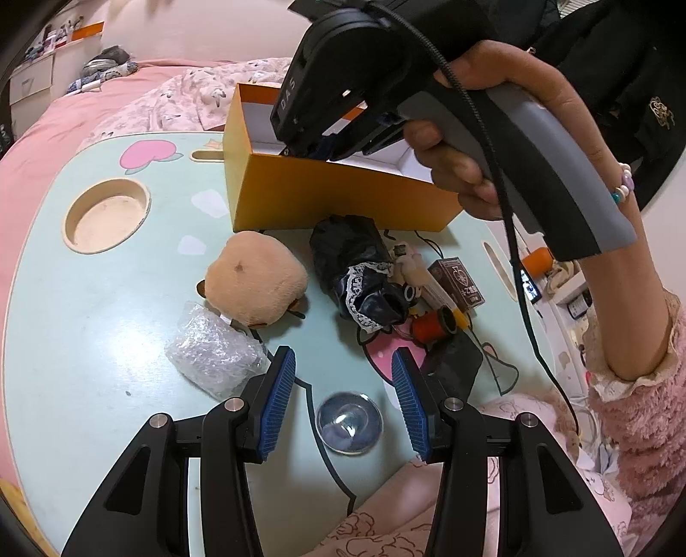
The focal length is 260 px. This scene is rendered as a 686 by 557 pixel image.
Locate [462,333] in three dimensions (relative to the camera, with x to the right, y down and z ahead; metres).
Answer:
(0.092, 0.035, 0.184)

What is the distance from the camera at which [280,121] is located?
0.384 feet

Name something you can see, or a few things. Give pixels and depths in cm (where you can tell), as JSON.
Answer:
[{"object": "dark red card box", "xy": [459, 279], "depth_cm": 23.1}, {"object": "tan plush toy", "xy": [255, 279], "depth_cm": 12.9}, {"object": "clear round dome", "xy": [348, 422]}, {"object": "pale green counter", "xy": [107, 326]}, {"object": "crinkled clear plastic bag", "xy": [215, 356]}, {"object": "orange thread spool", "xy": [431, 326]}]

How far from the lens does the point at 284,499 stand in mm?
101

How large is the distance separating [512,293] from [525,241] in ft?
1.867

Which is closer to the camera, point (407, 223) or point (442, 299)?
point (442, 299)

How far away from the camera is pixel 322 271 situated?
0.163 meters

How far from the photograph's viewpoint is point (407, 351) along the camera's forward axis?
0.367ft

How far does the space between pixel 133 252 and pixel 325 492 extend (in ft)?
0.605

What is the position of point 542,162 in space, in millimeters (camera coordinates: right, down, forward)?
(74, -46, 68)

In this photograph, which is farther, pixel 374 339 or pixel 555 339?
pixel 555 339

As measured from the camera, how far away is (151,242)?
0.140 m

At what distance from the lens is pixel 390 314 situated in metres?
0.149

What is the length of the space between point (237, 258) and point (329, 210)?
0.088 m

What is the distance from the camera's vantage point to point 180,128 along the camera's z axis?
1.415 feet

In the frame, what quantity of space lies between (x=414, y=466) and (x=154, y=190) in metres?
0.267

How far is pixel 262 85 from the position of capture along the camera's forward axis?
17.7 cm

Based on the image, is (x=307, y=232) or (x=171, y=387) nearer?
(x=171, y=387)
